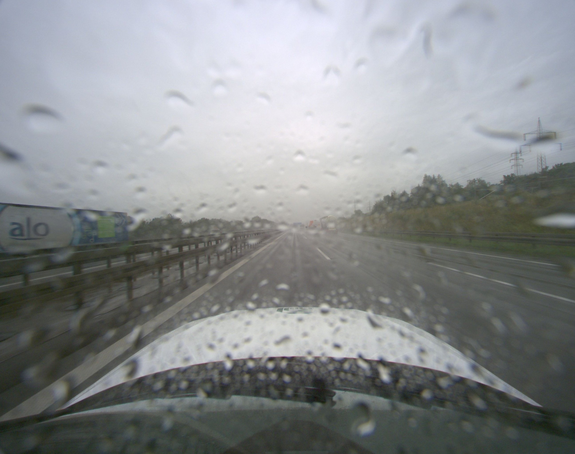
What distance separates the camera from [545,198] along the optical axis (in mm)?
16892

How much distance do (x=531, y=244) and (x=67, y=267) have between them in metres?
21.2

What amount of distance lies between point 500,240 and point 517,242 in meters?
2.92

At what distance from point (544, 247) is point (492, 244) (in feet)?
7.28

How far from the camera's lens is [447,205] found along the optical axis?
26364 millimetres

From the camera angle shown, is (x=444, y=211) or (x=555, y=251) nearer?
(x=555, y=251)

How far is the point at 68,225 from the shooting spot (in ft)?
56.0

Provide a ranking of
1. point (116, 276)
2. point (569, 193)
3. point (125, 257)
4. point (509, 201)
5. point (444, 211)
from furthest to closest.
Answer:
point (444, 211) → point (509, 201) → point (569, 193) → point (125, 257) → point (116, 276)

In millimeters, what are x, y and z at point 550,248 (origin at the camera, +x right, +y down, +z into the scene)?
(12477, 1091, 10358)

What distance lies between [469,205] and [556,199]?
8.86 m

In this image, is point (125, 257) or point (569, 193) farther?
point (569, 193)

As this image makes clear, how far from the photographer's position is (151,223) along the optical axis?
155 ft

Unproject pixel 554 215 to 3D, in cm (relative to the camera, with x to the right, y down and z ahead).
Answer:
(1717, -66, 1402)

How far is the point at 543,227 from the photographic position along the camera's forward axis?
548 inches

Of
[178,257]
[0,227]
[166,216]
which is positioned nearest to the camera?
[178,257]

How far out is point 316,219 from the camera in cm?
3177

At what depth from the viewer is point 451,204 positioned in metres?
29.1

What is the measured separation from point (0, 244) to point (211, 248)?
13.9 m

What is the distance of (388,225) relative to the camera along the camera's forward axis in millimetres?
27608

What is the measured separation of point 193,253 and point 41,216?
15.6 metres

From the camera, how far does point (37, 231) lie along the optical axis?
15.0 metres

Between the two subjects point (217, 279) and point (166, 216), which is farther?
point (166, 216)

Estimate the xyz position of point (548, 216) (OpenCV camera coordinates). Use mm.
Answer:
(17175, -595, 14403)
